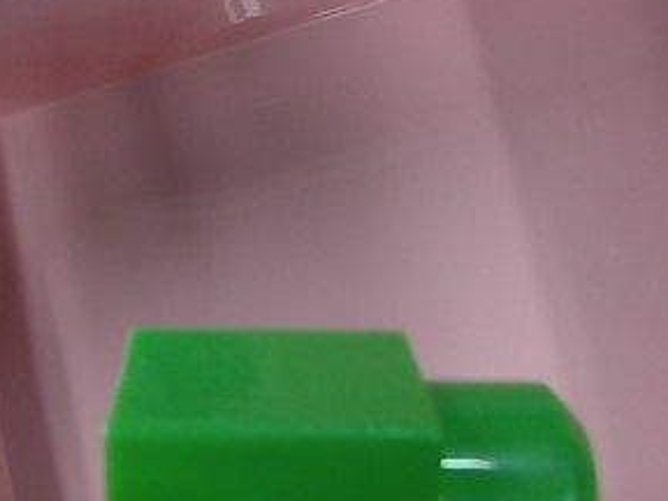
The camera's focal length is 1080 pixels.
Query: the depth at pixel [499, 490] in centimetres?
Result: 13.0 cm
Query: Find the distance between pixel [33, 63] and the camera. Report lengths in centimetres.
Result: 33.6 cm
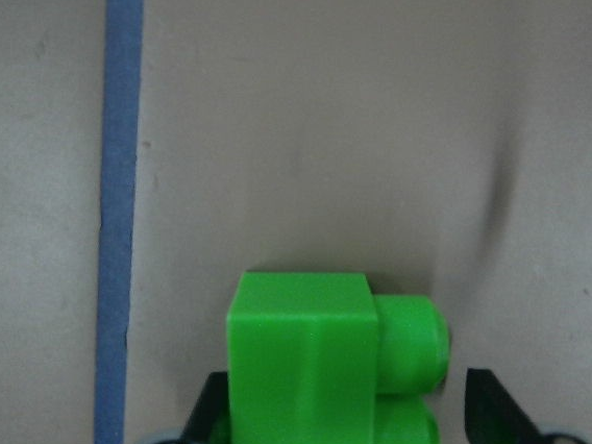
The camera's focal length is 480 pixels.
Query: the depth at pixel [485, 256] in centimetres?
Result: 14.7 cm
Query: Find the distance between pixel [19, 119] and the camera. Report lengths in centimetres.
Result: 14.3 cm
